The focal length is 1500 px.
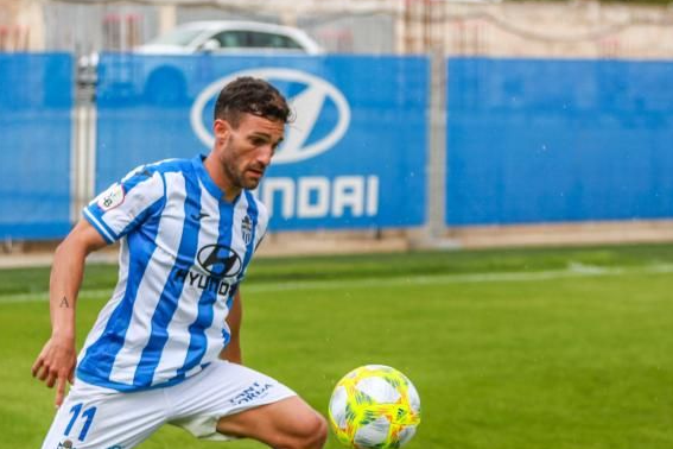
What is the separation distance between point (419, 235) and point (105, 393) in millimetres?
12695

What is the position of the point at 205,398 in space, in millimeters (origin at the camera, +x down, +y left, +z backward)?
(627, 471, -5371)

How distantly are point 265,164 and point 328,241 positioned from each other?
1250cm

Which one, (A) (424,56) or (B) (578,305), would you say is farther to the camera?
(A) (424,56)

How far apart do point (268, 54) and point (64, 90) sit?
7.66 ft

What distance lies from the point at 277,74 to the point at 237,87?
11.4m

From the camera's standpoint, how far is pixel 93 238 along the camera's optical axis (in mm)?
5054

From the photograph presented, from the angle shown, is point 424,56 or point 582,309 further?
point 424,56

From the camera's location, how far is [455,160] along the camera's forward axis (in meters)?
17.6

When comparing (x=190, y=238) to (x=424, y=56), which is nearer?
(x=190, y=238)

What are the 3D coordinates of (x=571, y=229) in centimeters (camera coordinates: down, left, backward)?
(7, -302, -1935)

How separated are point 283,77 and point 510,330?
220 inches

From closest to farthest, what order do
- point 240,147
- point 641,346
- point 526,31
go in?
point 240,147, point 641,346, point 526,31

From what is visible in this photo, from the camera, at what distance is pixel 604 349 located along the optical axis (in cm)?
1128

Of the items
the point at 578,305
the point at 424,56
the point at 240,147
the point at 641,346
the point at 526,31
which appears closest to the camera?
the point at 240,147

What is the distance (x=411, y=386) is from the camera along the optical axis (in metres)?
5.81

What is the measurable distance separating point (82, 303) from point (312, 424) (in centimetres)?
814

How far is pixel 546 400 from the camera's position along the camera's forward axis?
939cm

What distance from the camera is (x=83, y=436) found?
513cm

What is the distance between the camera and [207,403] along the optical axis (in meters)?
5.37

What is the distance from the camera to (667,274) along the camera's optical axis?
52.4 feet

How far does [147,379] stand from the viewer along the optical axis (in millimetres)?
5207

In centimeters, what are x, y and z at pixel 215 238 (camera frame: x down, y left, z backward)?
(5, 43, -528)
